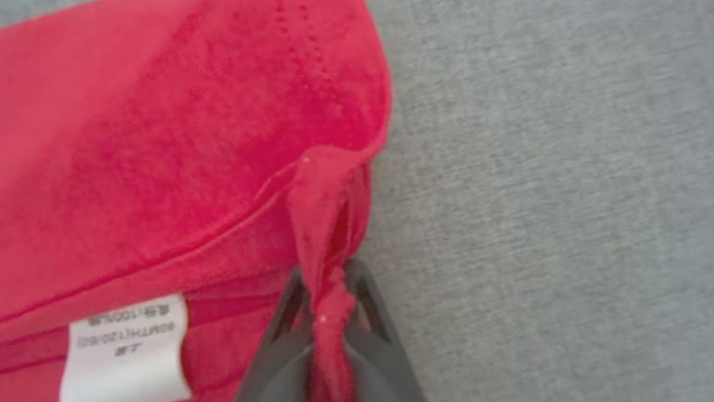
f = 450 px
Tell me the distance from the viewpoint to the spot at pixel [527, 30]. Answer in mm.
~119 mm
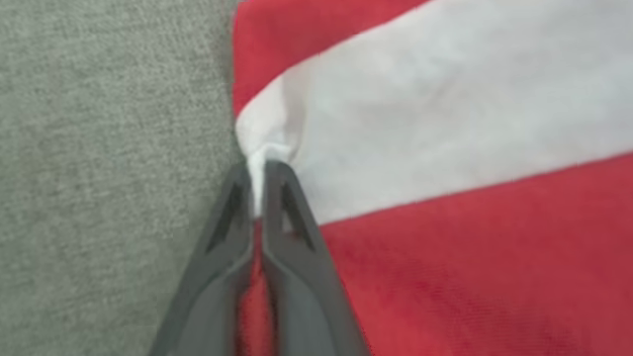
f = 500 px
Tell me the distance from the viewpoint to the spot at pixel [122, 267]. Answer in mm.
~87 mm
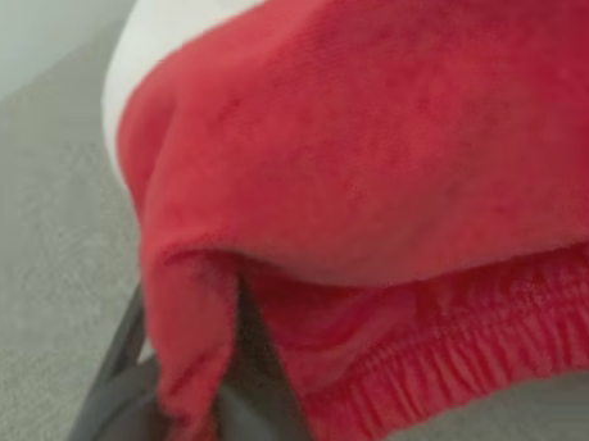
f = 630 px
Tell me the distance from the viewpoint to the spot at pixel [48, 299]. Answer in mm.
~191 mm
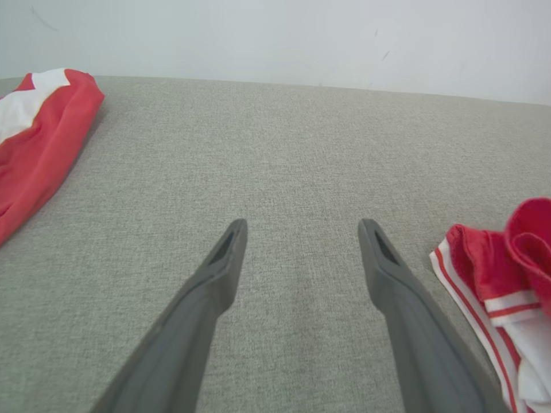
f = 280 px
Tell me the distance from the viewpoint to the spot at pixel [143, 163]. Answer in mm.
~225 mm
